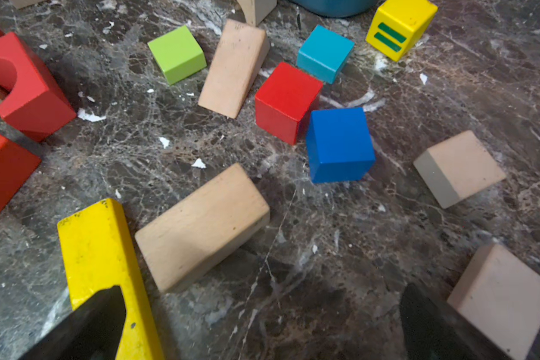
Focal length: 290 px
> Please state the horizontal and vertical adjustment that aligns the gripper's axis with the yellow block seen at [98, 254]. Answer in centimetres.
8.2 cm to the left / 2.6 cm down
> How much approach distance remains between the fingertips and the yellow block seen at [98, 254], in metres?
about 0.044 m
